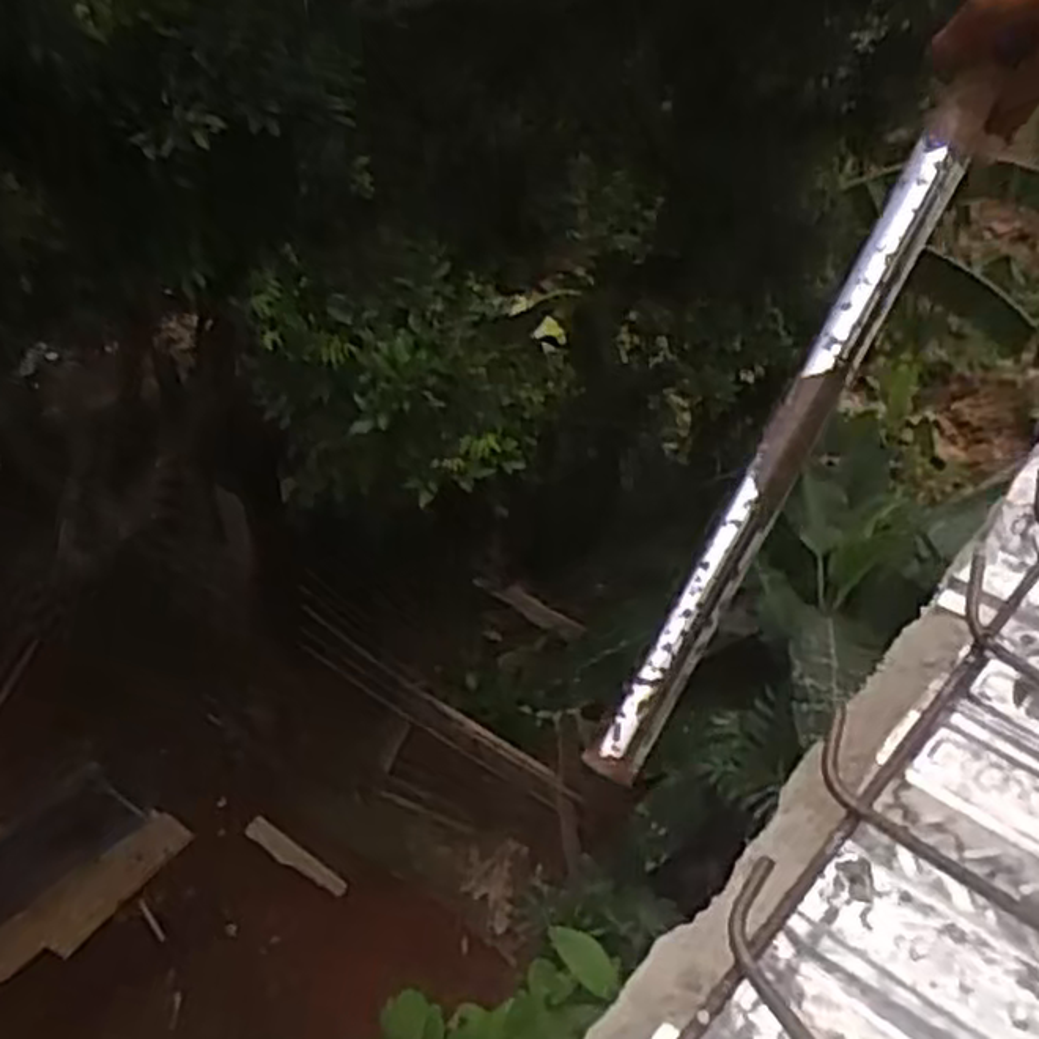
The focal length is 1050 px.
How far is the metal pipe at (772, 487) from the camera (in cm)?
48.9
